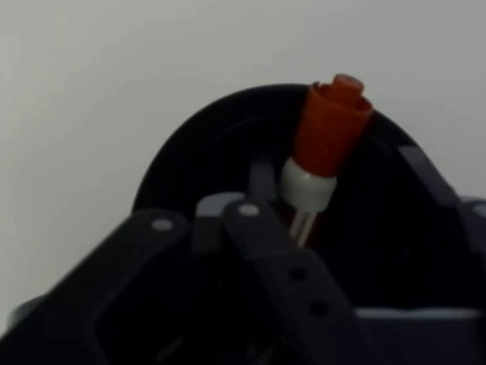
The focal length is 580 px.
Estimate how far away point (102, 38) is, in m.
0.262
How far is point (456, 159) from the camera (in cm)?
29.3
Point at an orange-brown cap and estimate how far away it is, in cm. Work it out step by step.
Location: (338, 109)
Edge pixels: (306, 170), (352, 77)
Size in the image = √((352 - 306)² + (170 - 77)²) = 104 px
True size ≈ 3.0 cm
Depth = focal length × true size / size in the image = 580 × 3.0 / 104 = 16.7 cm
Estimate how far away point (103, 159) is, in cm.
24.6
